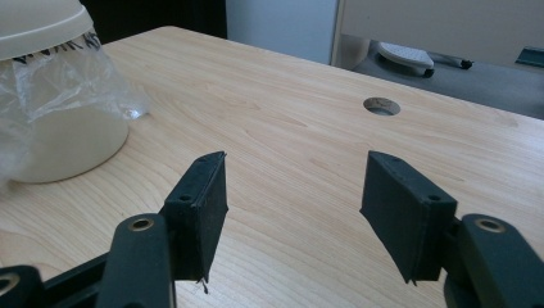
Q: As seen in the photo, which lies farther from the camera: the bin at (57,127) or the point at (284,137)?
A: point at (284,137)
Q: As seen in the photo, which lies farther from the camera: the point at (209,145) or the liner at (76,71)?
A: point at (209,145)
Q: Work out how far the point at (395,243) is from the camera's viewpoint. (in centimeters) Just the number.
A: 8.3
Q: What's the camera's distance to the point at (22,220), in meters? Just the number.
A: 0.242
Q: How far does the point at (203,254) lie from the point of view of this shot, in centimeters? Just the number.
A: 7.4
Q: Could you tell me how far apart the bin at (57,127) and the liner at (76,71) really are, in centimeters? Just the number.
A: 5.1
